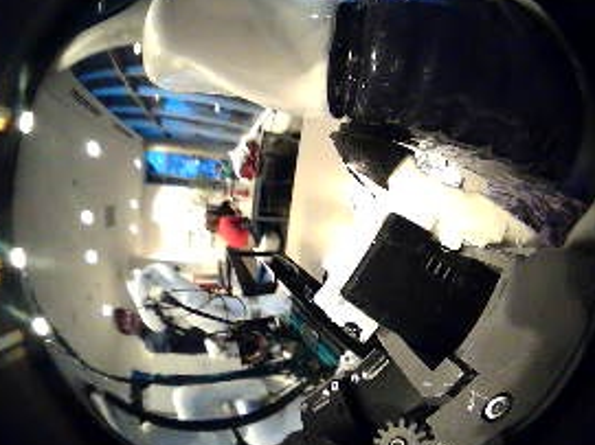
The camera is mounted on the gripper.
Operator: Distance of the surface at (273, 154) from the lens? Say it as you would aloud.
Robot: nine feet
Operator: Looking at this photo, what's the depth of the surface at (231, 229)? Say it as you would aloud.
Robot: seven feet
Operator: what depth is the surface at (233, 139) at
Say it as you would aloud.
Robot: sixteen feet
Operator: depth check: the surface at (284, 202) vs the surface at (198, 187), which is farther
Robot: the surface at (198, 187)
Operator: Tell me how far it is between the surface at (273, 154) and the surface at (205, 163). Say it as you would aloud.
Robot: fourteen feet
Operator: Say which is more distant from the camera: the surface at (308, 145) or the surface at (205, 163).
Robot: the surface at (205, 163)
